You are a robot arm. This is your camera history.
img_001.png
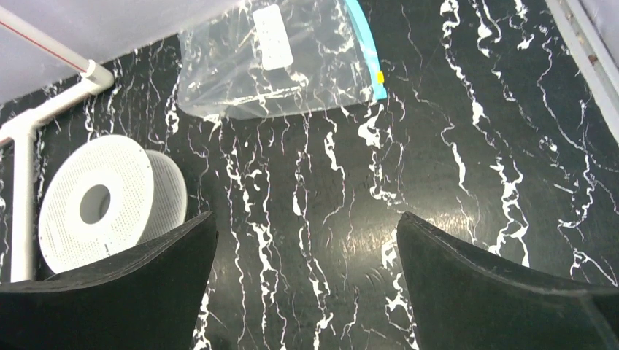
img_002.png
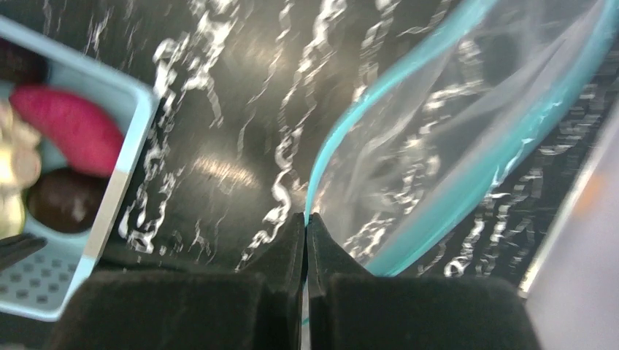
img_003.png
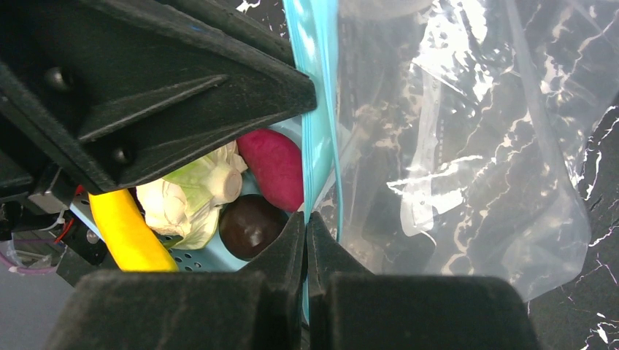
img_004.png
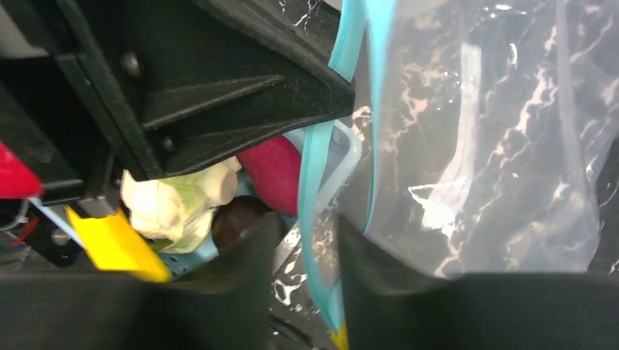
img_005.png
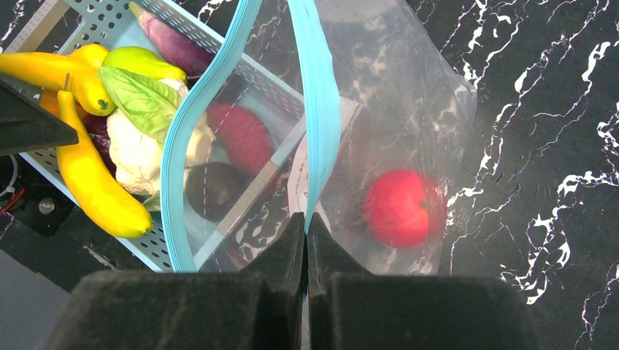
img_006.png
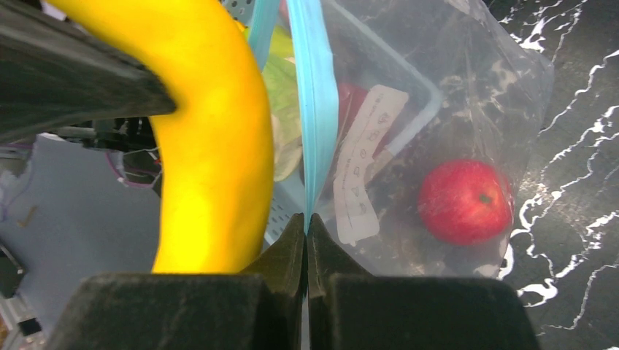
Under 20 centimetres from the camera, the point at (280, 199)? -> no
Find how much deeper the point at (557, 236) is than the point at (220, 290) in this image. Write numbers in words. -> twenty-six centimetres
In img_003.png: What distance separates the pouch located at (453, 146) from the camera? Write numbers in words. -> thirty centimetres
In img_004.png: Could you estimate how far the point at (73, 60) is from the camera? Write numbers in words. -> seven centimetres
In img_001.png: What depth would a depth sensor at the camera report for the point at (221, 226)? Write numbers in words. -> forty-three centimetres
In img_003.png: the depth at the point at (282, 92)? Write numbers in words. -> eleven centimetres
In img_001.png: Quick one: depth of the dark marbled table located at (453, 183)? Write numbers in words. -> thirty-five centimetres
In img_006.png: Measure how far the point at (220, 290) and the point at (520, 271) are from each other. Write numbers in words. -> thirty-five centimetres
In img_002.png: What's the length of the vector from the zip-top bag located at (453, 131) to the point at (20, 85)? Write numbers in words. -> forty-two centimetres
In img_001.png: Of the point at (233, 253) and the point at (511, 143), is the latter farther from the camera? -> no
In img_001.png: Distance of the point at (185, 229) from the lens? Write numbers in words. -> twelve centimetres
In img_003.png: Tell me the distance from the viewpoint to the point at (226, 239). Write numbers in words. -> twenty-nine centimetres
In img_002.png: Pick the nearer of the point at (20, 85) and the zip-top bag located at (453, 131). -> the point at (20, 85)
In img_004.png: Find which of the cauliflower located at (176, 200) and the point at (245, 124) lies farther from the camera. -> the cauliflower located at (176, 200)
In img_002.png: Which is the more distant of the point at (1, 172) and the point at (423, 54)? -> the point at (423, 54)
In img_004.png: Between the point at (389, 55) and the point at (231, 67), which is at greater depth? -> the point at (389, 55)
